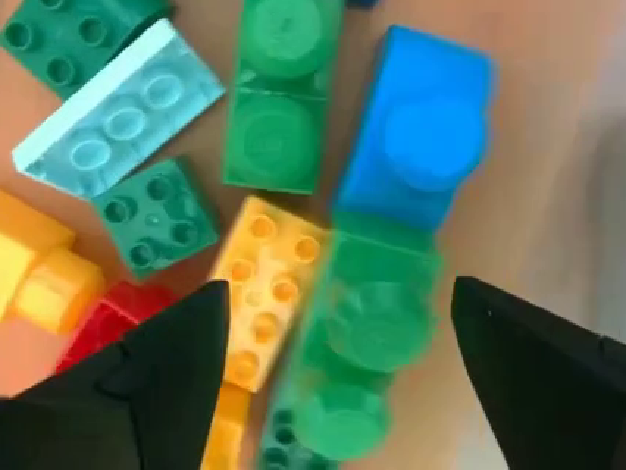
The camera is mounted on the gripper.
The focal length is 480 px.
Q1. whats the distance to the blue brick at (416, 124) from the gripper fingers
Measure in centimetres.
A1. 4.5 centimetres

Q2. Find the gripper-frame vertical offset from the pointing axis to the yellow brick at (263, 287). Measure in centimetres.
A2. Down: 2.2 centimetres

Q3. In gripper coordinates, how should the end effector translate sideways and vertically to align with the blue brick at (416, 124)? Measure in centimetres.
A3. Right: 1.9 centimetres, up: 3.6 centimetres

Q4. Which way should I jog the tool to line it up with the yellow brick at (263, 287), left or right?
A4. Left

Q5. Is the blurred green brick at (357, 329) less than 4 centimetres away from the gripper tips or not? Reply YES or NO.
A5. YES

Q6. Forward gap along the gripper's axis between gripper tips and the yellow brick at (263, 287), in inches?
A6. 1.7 inches

